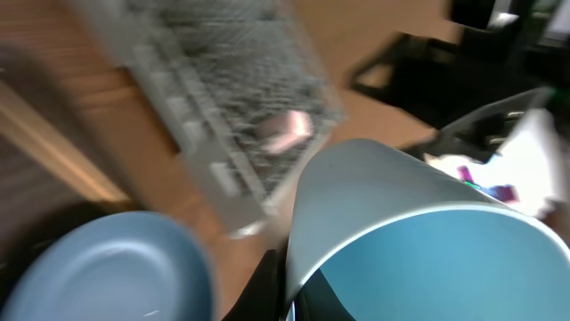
**Question:** So how far is the spot at (242,267) from the spot at (34,66), in cm?
**Answer:** 39.1 cm

**Question:** Next: the spot at (229,128) or the spot at (34,66), which is closer to the camera?
**Answer:** the spot at (34,66)

**Question:** distance from camera to the spot at (306,20), in cm?
**Answer:** 83.8 cm

**Question:** From the camera, how far is the spot at (242,267), in cm?
**Answer:** 48.7 cm

**Question:** Find out if the spot at (263,76) is farther than 53 cm from the camera
(yes/no)
**Answer:** yes

**Question:** Which of these is closer to the viewer: the spot at (36,212) or the spot at (280,193)?
**Answer:** the spot at (36,212)

**Question:** Report the point-to-point distance between the spot at (36,212) and the spot at (306,20). Report lengths in cm.
**Answer:** 78.0 cm

